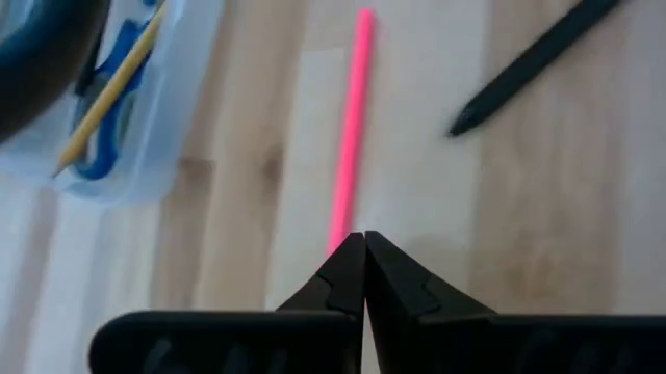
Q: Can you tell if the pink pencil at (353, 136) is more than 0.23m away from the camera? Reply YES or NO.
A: NO
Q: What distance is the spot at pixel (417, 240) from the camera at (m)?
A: 0.137m
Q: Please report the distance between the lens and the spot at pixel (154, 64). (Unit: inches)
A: 6.2in
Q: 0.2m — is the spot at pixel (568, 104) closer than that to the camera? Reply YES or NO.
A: YES
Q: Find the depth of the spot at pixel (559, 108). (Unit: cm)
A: 12.5cm
